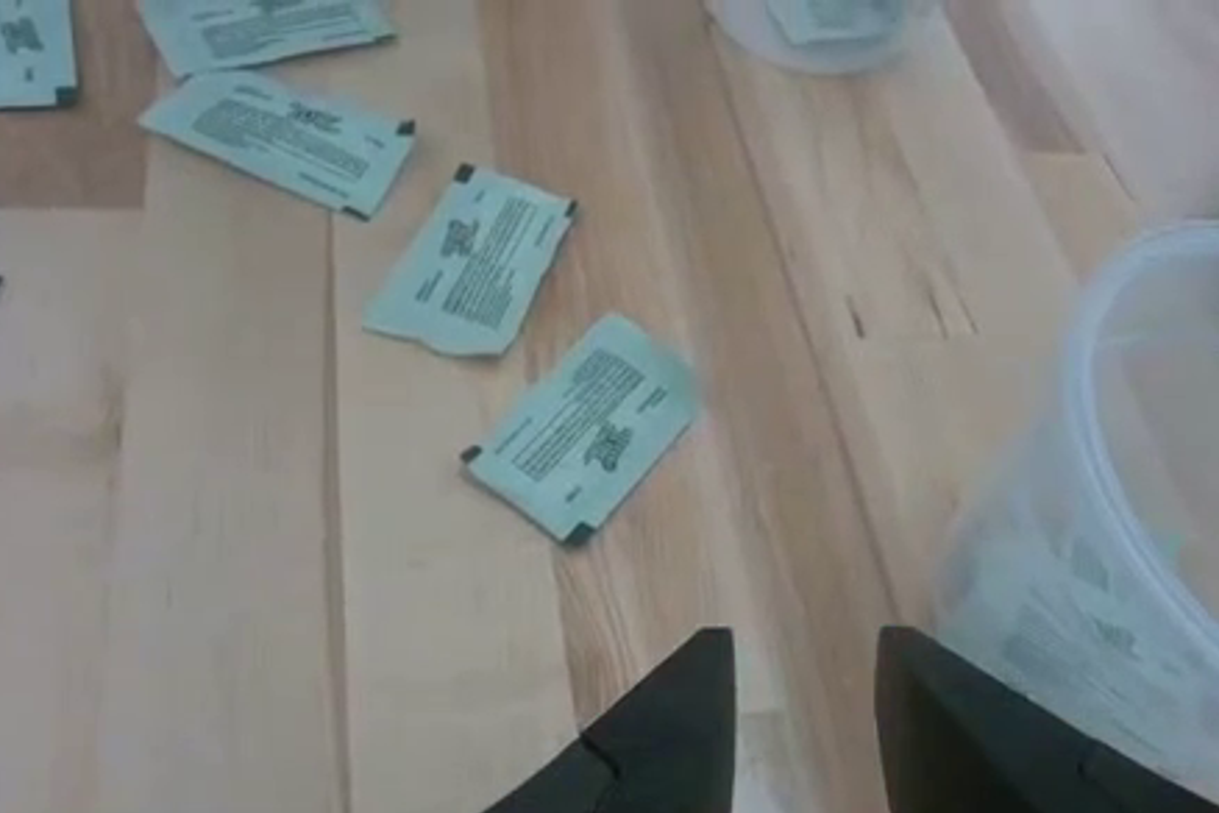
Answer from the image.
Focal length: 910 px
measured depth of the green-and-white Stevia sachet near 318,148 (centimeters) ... 24
